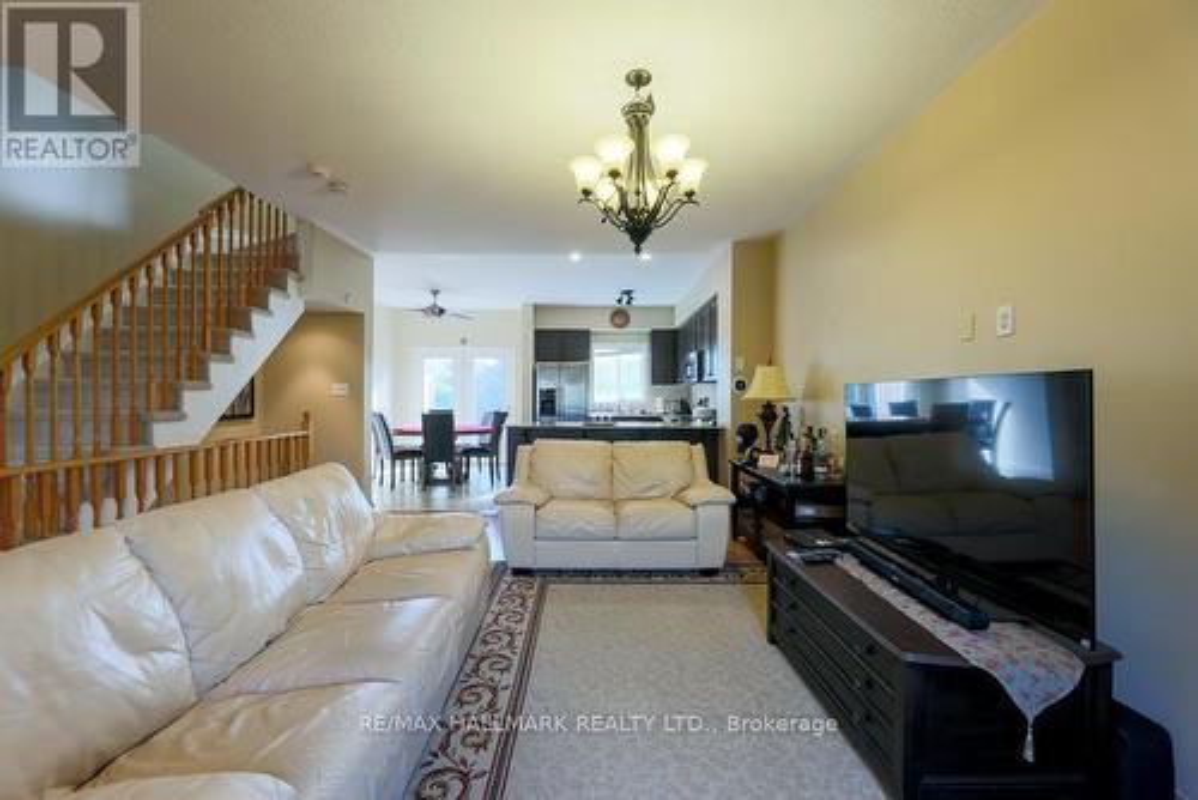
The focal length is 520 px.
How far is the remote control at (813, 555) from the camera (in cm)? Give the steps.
Edge pixels: (787, 556), (841, 554)
True span across the line of sight: about 24.2 cm
Span in the image = sqrt((841 - 787)^2 + (556 - 554)^2) = 54 px
Distance = focal length * true span / span in the image = 520 * 24.2 / 54 = 233.0 cm
